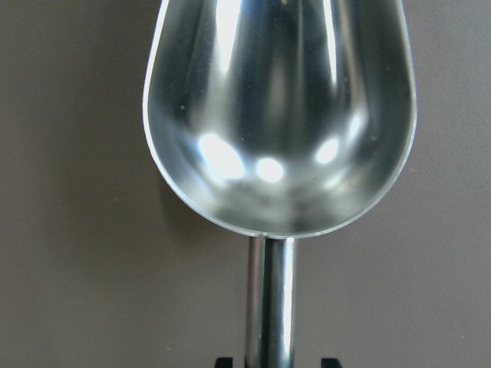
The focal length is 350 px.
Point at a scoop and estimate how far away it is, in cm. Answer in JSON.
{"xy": [280, 101], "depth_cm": 13.8}
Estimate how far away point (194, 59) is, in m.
0.133
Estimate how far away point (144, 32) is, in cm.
16.3
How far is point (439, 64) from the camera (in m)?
0.166
